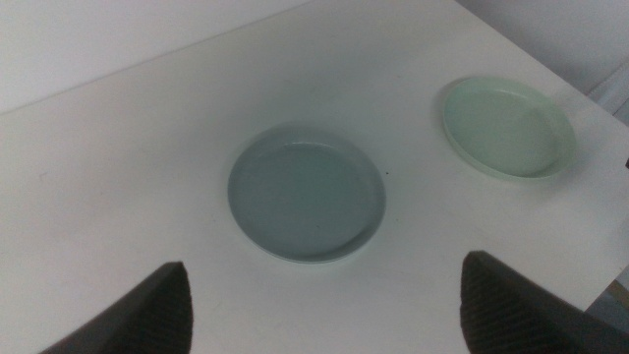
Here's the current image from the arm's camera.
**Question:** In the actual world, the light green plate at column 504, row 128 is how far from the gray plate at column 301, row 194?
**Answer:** 31.7 centimetres

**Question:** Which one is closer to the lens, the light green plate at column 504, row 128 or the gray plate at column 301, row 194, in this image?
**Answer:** The gray plate

